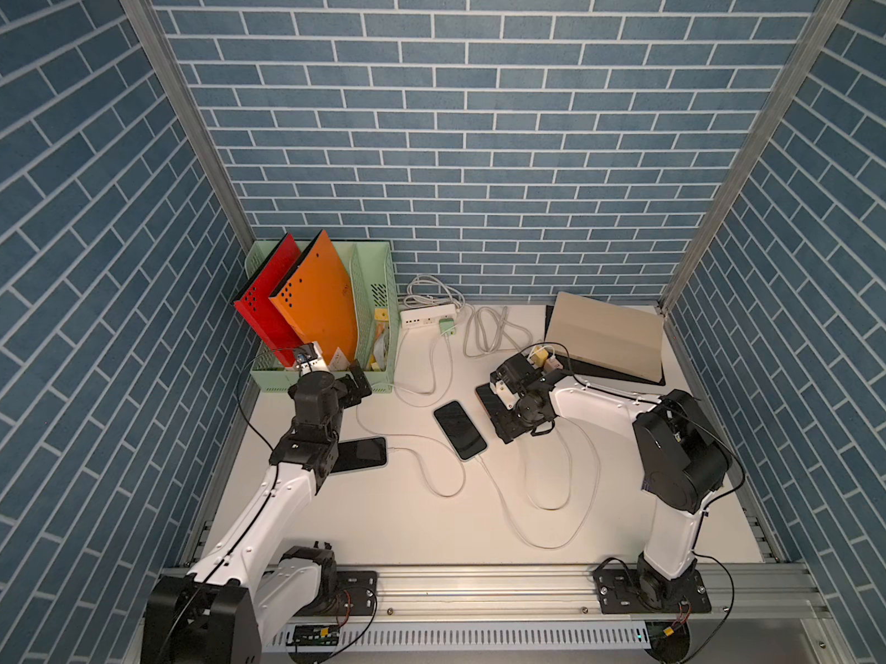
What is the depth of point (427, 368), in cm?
108.4
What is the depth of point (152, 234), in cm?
74.9
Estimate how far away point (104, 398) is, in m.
0.644
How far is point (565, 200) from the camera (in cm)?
100.4
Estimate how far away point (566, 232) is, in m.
1.076
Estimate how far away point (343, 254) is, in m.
1.018
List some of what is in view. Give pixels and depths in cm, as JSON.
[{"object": "phone with green case", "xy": [456, 428], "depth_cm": 96.7}, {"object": "green file organizer", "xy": [258, 254], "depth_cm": 100.2}, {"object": "white cable of left phone", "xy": [427, 437], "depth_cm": 96.2}]
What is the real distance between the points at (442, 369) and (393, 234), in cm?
38.5
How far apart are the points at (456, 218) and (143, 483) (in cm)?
85.4
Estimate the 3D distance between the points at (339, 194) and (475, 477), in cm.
74.5
